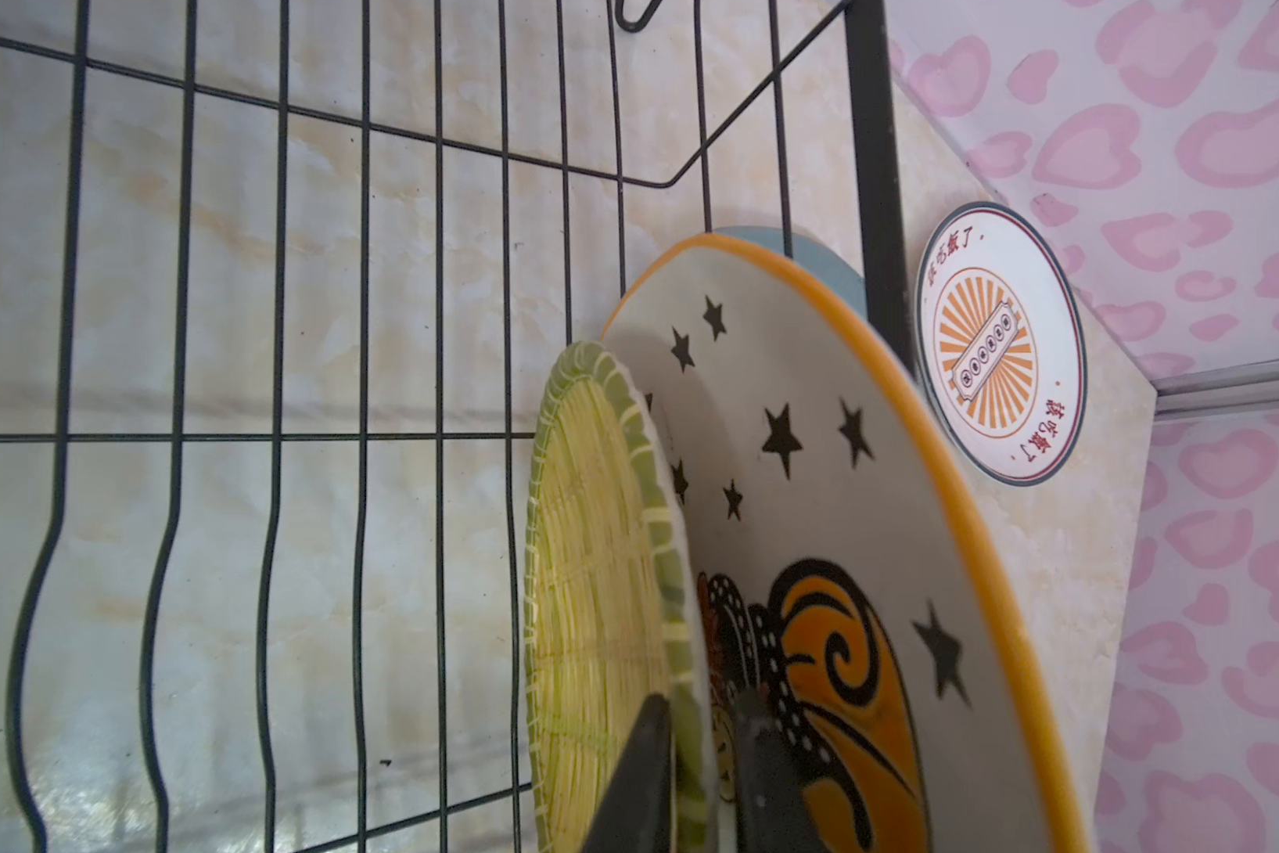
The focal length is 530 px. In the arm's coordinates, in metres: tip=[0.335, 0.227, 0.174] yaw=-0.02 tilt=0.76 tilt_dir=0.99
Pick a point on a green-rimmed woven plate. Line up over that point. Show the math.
Green-rimmed woven plate: pixel (612, 602)
Where the gripper would land: (587, 641)
Error right in the picture ≈ 0.003 m
Error up in the picture ≈ 0.013 m
Picture right, in the arm's axes = (cos(yaw), sin(yaw)) = (cos(-0.02), sin(-0.02)) = (1.000, -0.020)
Picture up, in the arm's axes = (-sin(yaw), cos(yaw)) = (0.020, 1.000)
Move = error right * picture right + error up * picture up = 0.003 * (1.000, -0.020) + 0.013 * (0.020, 1.000) = (0.003, 0.013) m
New position = tip + move = (0.335, 0.227) + (0.003, 0.013) = (0.338, 0.240) m
Length of the move = sqrt(0.003^2 + 0.013^2) = 0.013 m
Lined up before the move (within 0.02 m)? 0.013 < 0.02, so yes
